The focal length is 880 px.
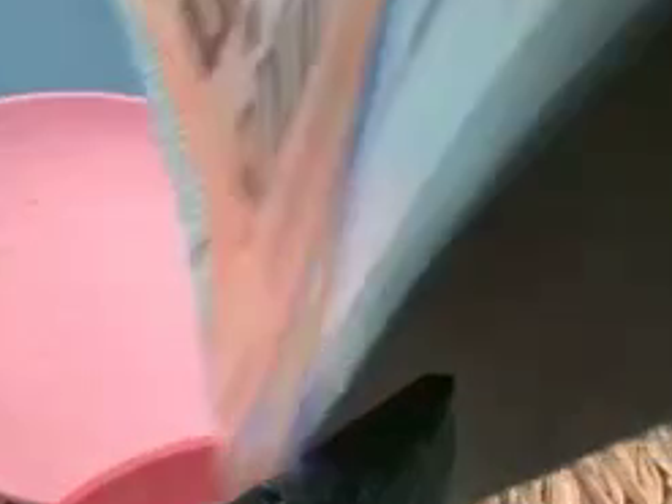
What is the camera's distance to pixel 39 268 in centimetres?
36.7

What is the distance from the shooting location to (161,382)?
34.8 cm

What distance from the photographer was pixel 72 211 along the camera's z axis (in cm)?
38.7

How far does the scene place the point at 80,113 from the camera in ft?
1.30

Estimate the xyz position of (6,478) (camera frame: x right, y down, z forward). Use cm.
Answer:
(-9.7, 6.9, 29.6)

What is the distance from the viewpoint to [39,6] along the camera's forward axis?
1.655 feet

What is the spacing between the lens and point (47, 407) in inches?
12.92

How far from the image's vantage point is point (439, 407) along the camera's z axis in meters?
0.09

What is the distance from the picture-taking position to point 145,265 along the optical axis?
0.39 metres

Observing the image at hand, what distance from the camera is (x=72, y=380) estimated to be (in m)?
0.34

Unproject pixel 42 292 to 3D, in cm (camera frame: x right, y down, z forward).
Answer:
(-10.6, 1.5, 36.1)

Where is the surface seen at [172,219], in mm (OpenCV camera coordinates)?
(-67, -14, 404)
